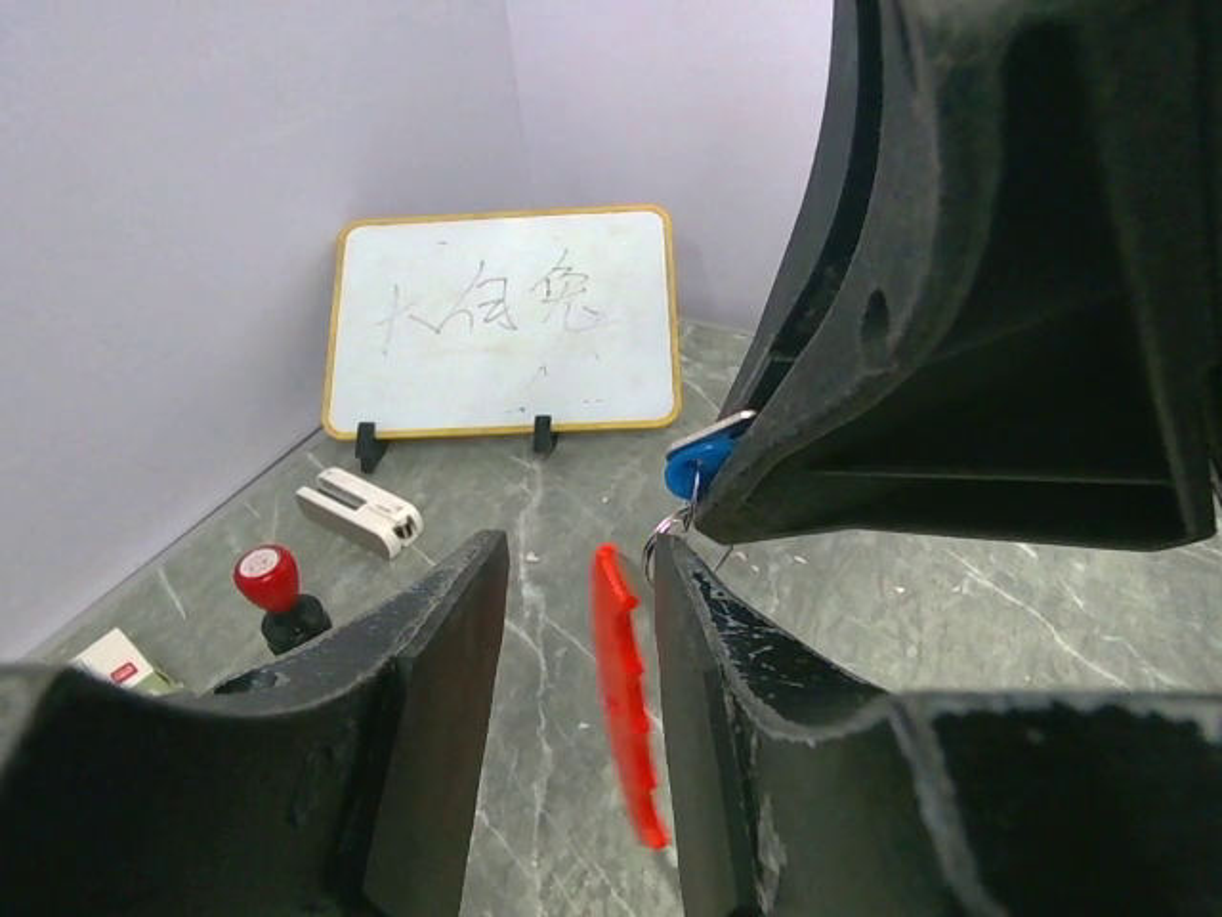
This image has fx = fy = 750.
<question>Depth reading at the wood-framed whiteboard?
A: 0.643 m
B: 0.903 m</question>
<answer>A</answer>
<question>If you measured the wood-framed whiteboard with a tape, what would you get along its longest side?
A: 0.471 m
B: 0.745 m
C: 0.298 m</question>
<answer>C</answer>
